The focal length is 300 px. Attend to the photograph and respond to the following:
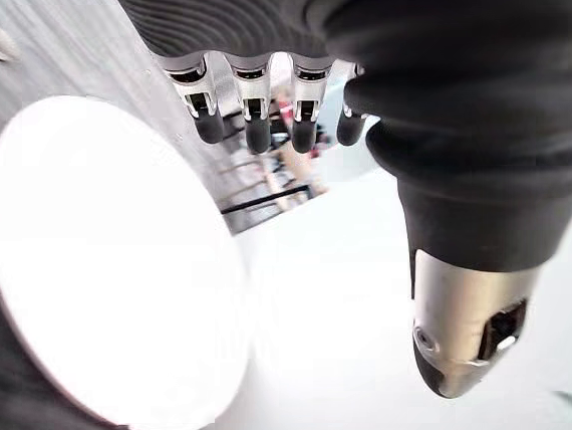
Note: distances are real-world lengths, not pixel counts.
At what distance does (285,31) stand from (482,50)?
51 millimetres

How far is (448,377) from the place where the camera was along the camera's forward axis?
9.4 cm

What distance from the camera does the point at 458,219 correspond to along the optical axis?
6.5 cm

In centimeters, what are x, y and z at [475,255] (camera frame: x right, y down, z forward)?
(4.2, 0.9, 6.8)

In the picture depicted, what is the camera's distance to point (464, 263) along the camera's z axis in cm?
7.0

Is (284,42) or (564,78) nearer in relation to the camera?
(564,78)

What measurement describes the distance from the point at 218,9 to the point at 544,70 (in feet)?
0.227

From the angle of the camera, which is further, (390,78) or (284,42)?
(284,42)

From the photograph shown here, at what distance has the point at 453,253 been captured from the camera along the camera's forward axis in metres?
0.071

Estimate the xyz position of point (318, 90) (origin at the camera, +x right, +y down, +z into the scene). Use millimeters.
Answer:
(16, -62, 154)

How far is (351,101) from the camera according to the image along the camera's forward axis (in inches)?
2.61

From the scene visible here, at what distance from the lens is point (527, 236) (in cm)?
6.2

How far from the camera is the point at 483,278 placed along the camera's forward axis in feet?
0.231

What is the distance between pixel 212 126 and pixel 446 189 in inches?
5.49

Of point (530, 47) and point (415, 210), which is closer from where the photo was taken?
point (530, 47)

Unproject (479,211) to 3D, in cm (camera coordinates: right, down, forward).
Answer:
(3.9, -0.1, 6.2)

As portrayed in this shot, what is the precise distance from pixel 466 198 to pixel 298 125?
0.141 m

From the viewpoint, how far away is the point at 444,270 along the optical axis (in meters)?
0.074

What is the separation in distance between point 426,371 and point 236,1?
0.119 m

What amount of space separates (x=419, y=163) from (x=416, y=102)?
1.2cm

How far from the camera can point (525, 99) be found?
47 mm
